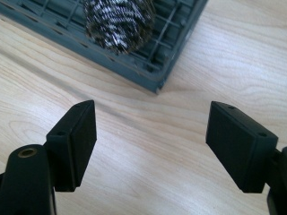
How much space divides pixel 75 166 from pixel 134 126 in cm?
13.9

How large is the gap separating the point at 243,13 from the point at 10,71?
0.269m

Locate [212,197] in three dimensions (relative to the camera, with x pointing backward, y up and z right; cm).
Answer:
(-20.8, -9.5, 7.3)

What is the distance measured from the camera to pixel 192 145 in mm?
209

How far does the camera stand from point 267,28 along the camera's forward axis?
0.669 ft

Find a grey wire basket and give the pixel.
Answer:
(157, 78)

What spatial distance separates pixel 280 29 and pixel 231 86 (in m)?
0.075

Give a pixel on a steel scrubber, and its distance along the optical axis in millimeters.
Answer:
(119, 21), 135 millimeters

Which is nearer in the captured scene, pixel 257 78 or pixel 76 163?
pixel 76 163

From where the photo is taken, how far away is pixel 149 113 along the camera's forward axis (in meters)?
0.212

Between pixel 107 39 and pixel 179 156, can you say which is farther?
pixel 179 156

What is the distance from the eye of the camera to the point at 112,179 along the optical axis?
21.5cm

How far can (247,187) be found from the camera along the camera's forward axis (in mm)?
78

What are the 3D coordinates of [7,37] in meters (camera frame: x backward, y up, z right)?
(-0.224, 0.084, -0.162)

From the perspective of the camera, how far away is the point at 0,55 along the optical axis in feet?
0.737

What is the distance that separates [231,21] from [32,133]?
0.828 ft

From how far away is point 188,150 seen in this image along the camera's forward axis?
0.209 meters

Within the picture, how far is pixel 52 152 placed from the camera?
70 mm

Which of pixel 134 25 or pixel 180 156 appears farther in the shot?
pixel 180 156
